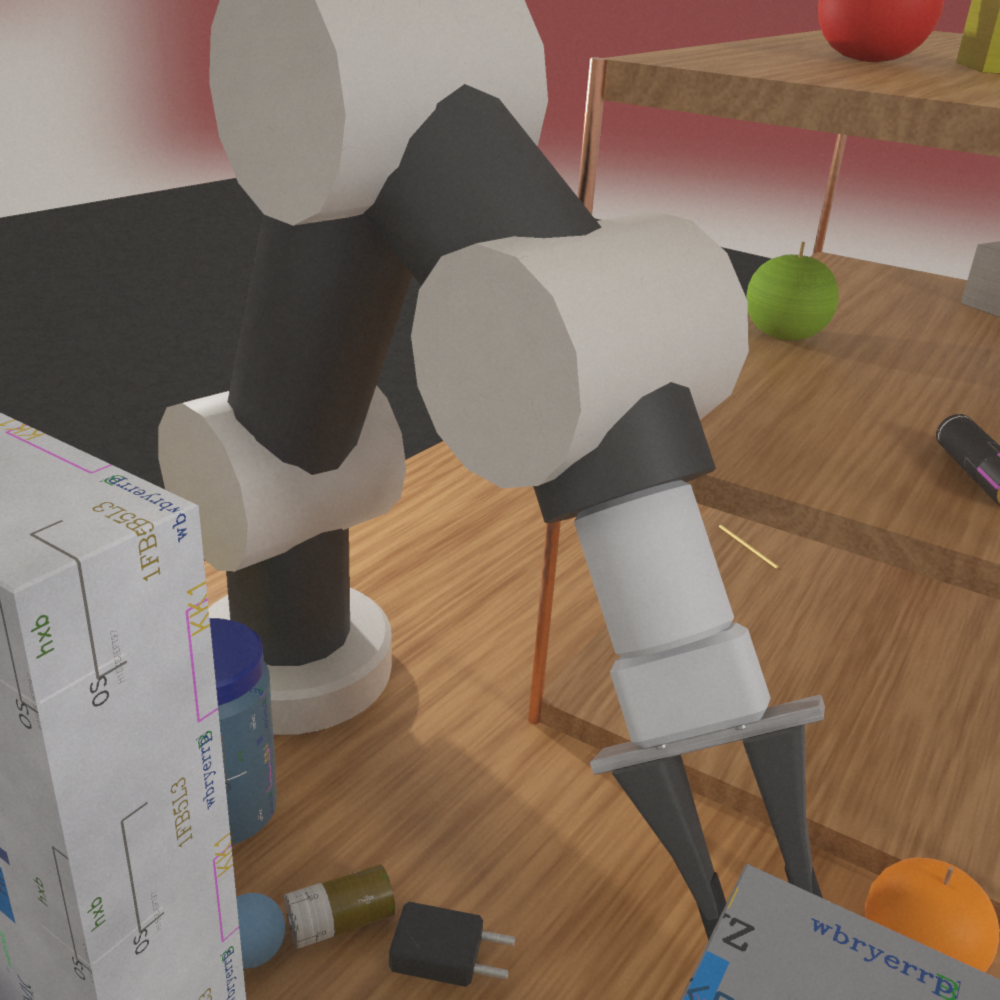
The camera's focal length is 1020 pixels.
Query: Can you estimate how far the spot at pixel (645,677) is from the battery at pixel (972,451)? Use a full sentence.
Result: A string stretched from the battery at pixel (972,451) to the spot at pixel (645,677) would measure 23.5 cm.
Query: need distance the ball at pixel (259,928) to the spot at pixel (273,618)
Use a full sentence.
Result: The ball at pixel (259,928) and the spot at pixel (273,618) sit about 19.3 cm from each other.
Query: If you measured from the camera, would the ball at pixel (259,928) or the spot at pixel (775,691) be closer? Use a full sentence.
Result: Of the ball at pixel (259,928) and the spot at pixel (775,691), the lower depth value goes to the ball at pixel (259,928).
